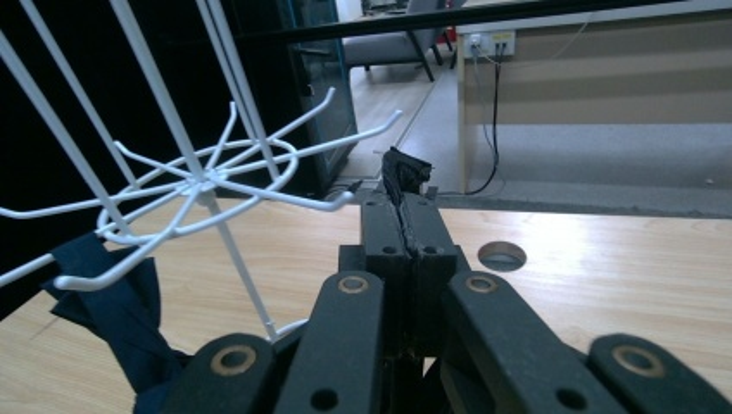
- Determine the additional camera distance of the spot at x=316, y=87 over the dark cloth at pixel x=121, y=311. Answer in a sentence. (Use "unknown" if it's out of view.)
- Depth difference is 1.45 m.
- Tell me the distance from the viewpoint to the spot at x=606, y=109. Tell me briefly.
- Maybe 1.27 m.
- The spot at x=720, y=102 and the spot at x=499, y=173: distance? Tell me briefly.
- Close to 0.77 m.
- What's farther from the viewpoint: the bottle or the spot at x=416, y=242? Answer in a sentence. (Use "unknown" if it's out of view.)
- unknown
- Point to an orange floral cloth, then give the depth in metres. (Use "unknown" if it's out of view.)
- unknown
